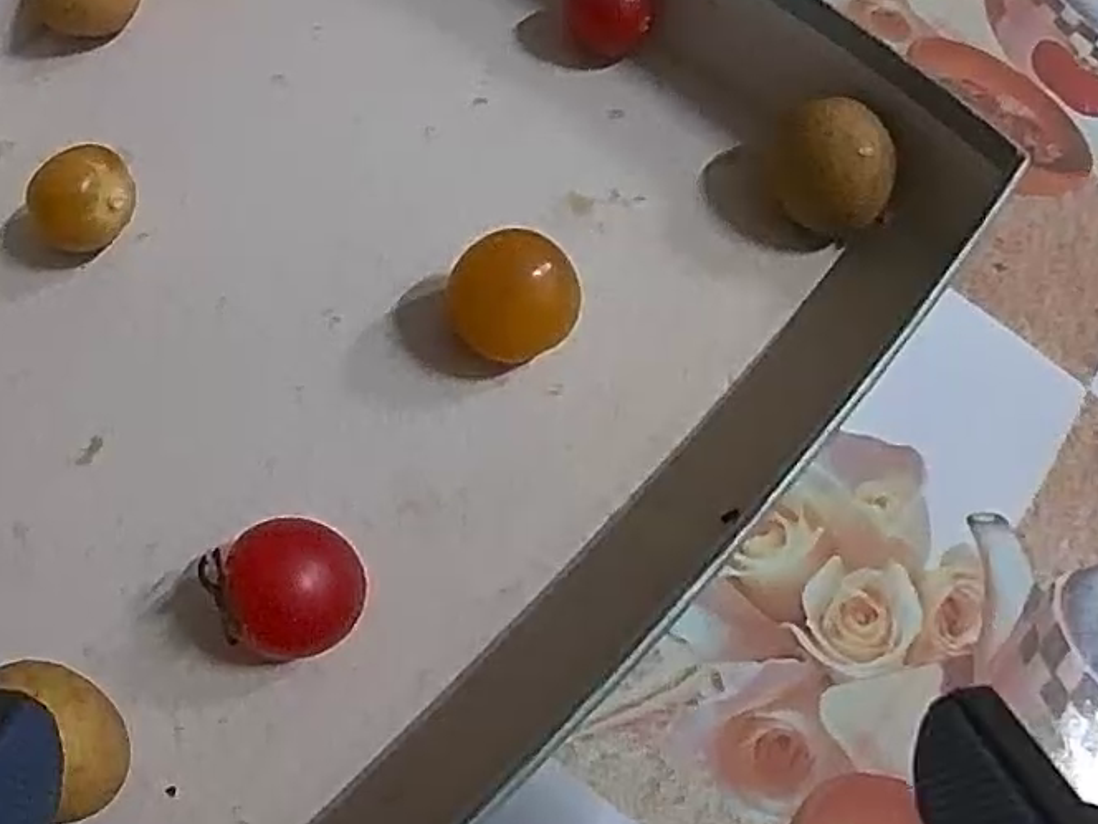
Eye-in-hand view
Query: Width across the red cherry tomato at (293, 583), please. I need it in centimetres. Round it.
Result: 2 cm
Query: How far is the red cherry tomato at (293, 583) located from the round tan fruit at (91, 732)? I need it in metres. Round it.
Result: 0.04 m
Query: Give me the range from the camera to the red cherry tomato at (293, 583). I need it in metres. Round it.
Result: 0.15 m
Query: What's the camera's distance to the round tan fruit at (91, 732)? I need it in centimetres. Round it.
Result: 14 cm
